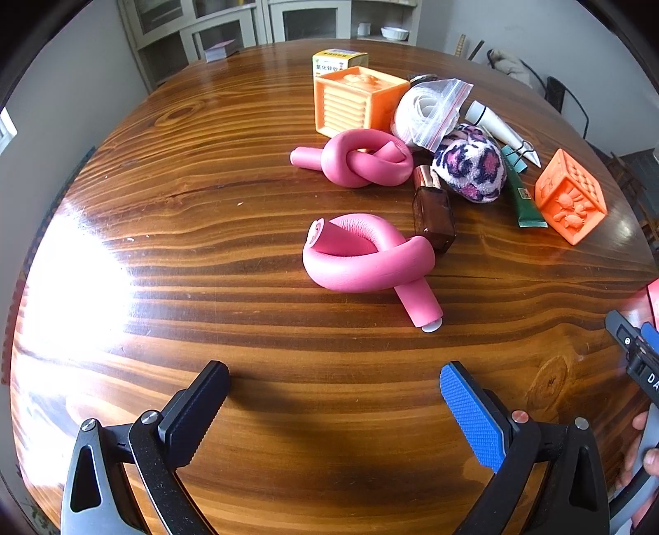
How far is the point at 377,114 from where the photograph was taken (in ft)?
0.56

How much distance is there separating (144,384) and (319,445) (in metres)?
0.12

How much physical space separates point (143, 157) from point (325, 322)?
0.985ft

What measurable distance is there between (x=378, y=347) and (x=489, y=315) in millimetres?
79

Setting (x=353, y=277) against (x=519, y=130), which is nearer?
(x=353, y=277)

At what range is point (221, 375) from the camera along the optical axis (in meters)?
0.11

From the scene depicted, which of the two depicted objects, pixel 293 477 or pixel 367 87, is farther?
pixel 367 87

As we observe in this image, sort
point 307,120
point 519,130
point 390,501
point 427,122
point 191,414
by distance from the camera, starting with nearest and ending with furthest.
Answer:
1. point 191,414
2. point 390,501
3. point 427,122
4. point 307,120
5. point 519,130

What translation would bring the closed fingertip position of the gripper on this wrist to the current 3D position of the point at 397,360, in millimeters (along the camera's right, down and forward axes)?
(35, 5, 3)

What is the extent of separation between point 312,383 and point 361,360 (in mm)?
29

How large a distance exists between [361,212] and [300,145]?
9.5cm

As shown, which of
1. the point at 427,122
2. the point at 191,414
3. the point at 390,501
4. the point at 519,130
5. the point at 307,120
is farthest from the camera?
the point at 519,130

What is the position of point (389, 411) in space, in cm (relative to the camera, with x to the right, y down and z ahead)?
(3.0, 6.6, 12.3)

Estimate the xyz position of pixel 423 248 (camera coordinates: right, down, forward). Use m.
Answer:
(0.045, -0.020, 0.121)

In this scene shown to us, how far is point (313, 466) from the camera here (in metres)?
0.11

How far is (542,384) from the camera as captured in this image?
0.12 metres

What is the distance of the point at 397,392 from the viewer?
12.7 centimetres

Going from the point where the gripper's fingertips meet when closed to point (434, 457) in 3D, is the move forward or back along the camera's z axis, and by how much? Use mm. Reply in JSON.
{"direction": "back", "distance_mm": 19}

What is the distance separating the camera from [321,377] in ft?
0.43

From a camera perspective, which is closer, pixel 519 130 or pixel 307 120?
pixel 307 120

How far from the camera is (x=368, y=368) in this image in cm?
13.2

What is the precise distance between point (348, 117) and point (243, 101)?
6.80 inches

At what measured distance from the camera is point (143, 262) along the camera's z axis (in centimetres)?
15.6

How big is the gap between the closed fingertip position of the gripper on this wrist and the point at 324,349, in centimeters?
0.8

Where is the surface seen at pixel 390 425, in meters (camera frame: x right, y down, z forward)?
(0.030, 0.073, 0.120)

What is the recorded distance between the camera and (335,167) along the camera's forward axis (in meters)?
0.16

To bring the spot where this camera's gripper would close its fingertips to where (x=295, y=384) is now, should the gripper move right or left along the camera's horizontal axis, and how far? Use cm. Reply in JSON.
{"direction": "left", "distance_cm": 2.0}
